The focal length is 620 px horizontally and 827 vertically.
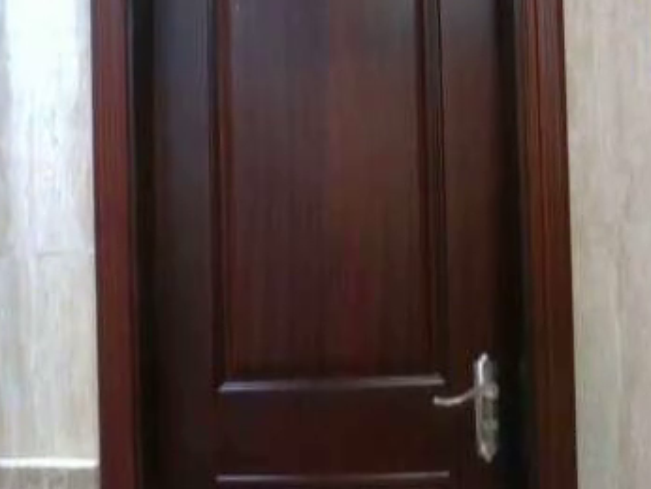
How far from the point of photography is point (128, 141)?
3.658 ft

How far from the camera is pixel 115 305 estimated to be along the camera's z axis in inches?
42.43

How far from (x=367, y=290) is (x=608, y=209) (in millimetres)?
435

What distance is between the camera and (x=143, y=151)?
1171 mm

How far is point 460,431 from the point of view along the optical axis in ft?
3.844

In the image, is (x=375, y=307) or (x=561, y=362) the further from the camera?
(x=375, y=307)

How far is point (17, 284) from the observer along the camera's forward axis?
110.9 cm

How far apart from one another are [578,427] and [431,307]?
0.303m

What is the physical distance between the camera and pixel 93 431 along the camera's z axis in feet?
3.526

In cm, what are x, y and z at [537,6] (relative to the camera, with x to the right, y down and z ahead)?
(36.6, -30.9, 113.3)

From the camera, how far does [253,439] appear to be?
1.173 m

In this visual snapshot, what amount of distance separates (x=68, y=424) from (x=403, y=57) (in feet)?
2.730

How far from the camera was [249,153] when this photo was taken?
4.023ft

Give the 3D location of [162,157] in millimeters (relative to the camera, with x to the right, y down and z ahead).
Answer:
(-333, -131, 1225)

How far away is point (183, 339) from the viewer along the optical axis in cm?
118.9

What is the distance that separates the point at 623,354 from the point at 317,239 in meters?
0.568

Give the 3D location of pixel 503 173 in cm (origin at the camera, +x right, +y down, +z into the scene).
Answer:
(33.3, -9.7, 120.2)

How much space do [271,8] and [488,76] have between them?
1.429ft

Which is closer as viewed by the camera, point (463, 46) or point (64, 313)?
point (64, 313)

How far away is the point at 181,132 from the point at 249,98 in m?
0.146

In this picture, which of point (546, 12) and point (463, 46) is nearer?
point (546, 12)
